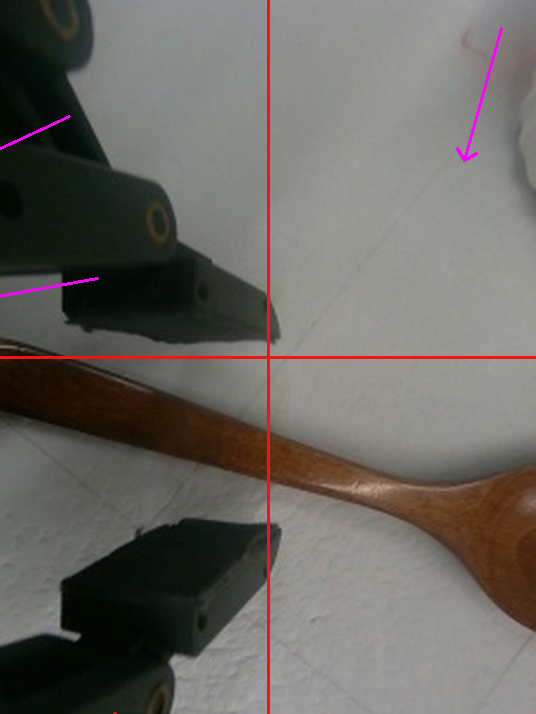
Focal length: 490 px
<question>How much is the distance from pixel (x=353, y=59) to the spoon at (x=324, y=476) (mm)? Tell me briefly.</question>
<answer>Just about 106 mm.</answer>
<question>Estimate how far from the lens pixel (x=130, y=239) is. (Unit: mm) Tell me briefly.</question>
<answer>Pixel (x=130, y=239) sits about 63 mm away.</answer>
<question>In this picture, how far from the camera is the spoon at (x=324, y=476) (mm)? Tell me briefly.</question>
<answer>Around 111 mm.</answer>
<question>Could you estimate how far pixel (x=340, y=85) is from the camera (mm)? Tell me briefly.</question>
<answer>It's roughly 128 mm from the lens.</answer>
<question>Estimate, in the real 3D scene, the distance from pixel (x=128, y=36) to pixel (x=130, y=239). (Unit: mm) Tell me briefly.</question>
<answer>About 92 mm.</answer>
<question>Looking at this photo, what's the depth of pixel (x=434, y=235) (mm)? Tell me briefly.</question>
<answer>Roughly 126 mm from the viewpoint.</answer>
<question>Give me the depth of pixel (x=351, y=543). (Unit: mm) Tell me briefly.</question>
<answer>Its depth is about 116 mm.</answer>
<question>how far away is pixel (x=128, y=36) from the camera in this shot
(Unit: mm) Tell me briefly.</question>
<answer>It's roughly 126 mm from the lens.</answer>
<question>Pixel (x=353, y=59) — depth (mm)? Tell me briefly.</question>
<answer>It's 129 mm away.</answer>
